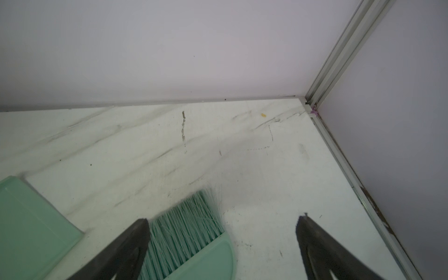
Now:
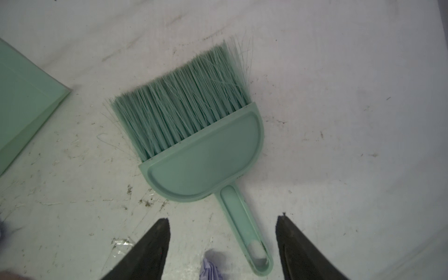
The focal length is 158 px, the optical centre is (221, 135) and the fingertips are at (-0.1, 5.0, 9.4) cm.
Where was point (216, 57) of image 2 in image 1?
[198, 200]
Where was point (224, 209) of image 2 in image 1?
out of view
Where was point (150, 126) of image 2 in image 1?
[145, 262]
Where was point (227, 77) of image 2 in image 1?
[206, 214]
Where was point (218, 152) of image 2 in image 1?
out of view
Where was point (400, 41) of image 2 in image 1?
[316, 175]
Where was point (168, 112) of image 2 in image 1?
[161, 247]
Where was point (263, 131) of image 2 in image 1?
[235, 256]
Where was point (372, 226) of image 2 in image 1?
out of view
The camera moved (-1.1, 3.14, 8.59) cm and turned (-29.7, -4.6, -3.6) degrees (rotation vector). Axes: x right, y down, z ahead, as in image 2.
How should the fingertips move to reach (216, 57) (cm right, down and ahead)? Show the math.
In image 1: (198, 200)
Lens distortion: small, but non-square pixels can throw off triangulation
Depth by eye ≈ 16.0 cm
Right of the camera ≈ -0.5 cm
Down from the camera ≈ -7.4 cm
Offset = (right, down, depth) - fingertips = (-0.5, -7.4, 16.0) - (-0.1, 5.0, 9.4) = (-0.4, -12.4, 6.6) cm
If I closed now, would that point be between the fingertips? no
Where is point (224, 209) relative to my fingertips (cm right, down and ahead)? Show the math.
In image 1: out of view, so can't triangulate
Depth by eye ≈ 14.8 cm
Right of the camera ≈ 0.3 cm
Down from the camera ≈ 6.5 cm
Offset = (right, down, depth) - fingertips = (0.3, 6.5, 14.8) - (-0.1, 5.0, 9.4) = (0.4, 1.5, 5.4) cm
If I closed now, would that point be between the fingertips? no
